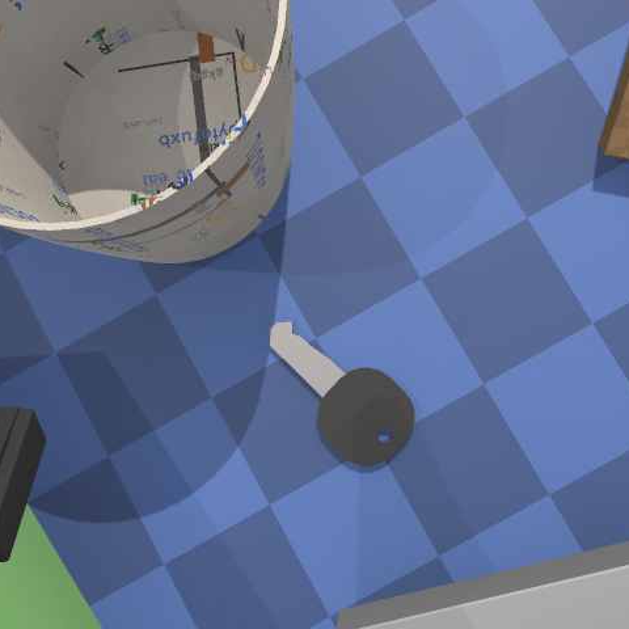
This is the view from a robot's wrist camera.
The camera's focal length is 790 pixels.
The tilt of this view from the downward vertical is 7 degrees.
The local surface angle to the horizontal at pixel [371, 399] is 0 degrees.
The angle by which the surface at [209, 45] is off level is 0 degrees.
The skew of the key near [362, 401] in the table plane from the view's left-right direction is 44 degrees.
